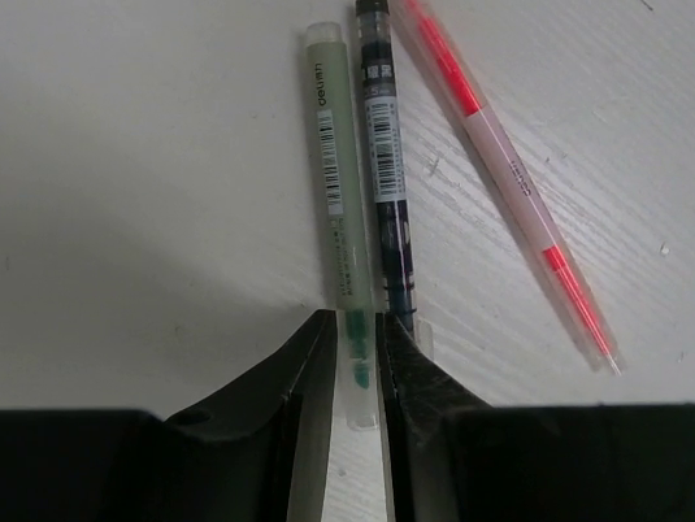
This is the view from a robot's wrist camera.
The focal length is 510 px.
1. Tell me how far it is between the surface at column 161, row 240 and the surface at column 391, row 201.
around 6.7 centimetres
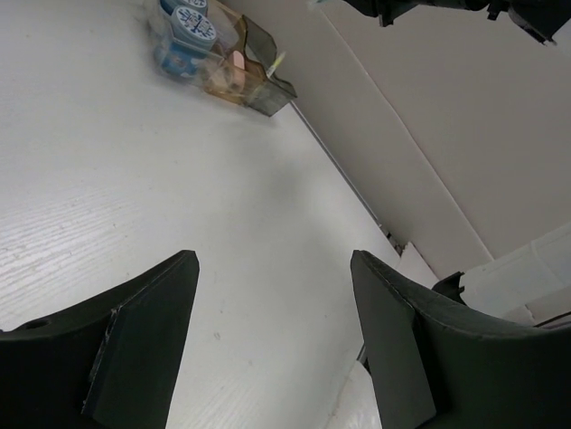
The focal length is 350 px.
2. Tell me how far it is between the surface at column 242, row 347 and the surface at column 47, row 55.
around 37.4 centimetres
